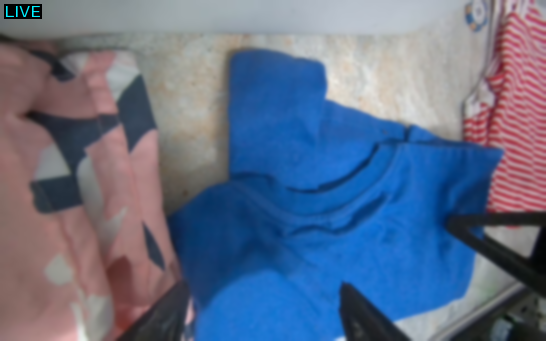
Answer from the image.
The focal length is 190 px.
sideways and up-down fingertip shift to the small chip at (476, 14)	right by 0.26 m; up by 0.15 m
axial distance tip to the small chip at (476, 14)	0.23 m
